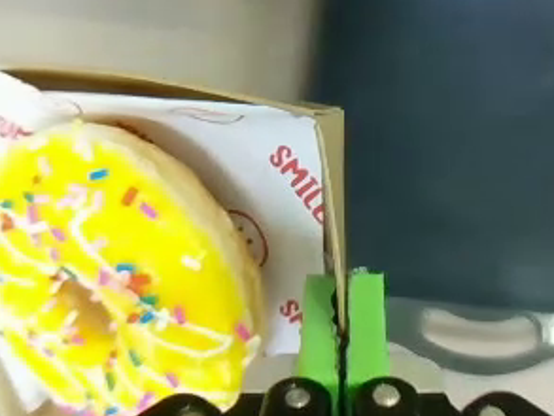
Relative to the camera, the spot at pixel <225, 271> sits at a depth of 15.0 cm.
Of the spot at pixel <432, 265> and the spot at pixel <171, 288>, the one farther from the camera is the spot at pixel <432, 265>.
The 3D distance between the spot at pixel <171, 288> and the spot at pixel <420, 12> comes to 25.9 cm.
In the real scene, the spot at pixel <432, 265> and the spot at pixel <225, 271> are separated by 30.9 cm, point to point.
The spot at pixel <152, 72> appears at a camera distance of 39.3 cm.
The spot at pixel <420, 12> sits 35.7 cm from the camera.
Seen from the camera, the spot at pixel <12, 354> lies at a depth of 19.5 cm.
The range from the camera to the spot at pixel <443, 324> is 45.4 cm.
